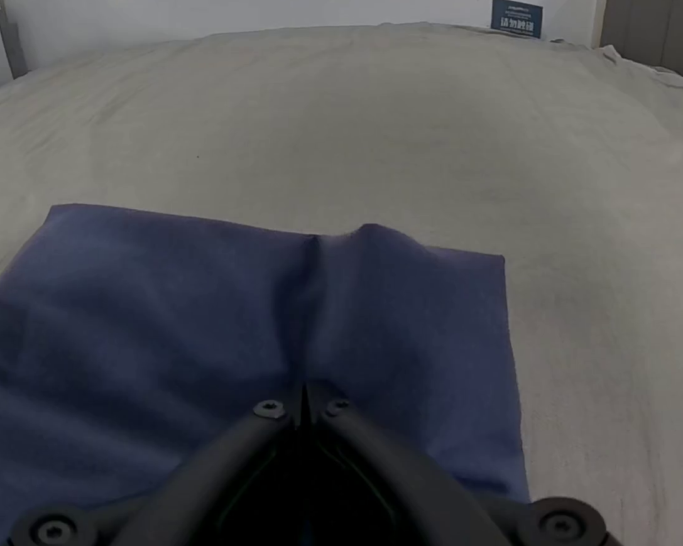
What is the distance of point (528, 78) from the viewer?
41.4 cm

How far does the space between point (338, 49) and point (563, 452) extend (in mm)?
601

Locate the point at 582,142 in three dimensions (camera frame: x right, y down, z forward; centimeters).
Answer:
(23.6, -11.7, 28.1)

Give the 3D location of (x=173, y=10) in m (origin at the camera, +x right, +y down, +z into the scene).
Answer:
(-0.540, -0.850, 0.860)

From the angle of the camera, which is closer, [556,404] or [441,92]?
[556,404]

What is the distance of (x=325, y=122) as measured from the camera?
29.6 cm

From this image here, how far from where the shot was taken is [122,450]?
9.5cm

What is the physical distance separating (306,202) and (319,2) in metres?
1.00

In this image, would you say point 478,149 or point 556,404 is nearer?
point 556,404

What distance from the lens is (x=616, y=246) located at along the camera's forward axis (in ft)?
0.62

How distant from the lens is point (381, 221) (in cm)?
20.3

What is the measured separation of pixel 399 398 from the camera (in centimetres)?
10.5

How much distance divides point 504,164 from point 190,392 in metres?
0.26

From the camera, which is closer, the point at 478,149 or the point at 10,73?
the point at 478,149

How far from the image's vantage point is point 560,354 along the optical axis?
141 millimetres

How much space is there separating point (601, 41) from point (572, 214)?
3.543 feet

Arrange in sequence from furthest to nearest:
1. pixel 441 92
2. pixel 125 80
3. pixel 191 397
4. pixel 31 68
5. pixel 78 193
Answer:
1. pixel 31 68
2. pixel 125 80
3. pixel 441 92
4. pixel 78 193
5. pixel 191 397

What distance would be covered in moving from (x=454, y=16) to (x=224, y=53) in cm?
75.4

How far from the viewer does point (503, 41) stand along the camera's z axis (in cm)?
64.6

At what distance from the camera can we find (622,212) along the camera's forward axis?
212 millimetres

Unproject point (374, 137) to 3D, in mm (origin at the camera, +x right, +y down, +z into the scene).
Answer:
(28, -109, 276)

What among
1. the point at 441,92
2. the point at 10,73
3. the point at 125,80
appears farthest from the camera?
the point at 10,73

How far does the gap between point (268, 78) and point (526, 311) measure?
0.40 m
